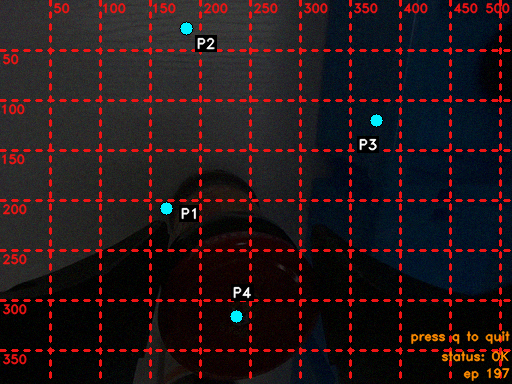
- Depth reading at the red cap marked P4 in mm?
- The camera is 120mm from the red cap marked P4.
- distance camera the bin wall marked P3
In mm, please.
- Somewhere near 155mm.
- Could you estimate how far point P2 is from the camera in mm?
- The depth is 208mm.
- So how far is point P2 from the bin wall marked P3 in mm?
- Just about 139mm.
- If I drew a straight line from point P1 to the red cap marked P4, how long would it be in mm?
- My estimate is 139mm.
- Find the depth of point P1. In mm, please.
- I'd estimate 240mm.
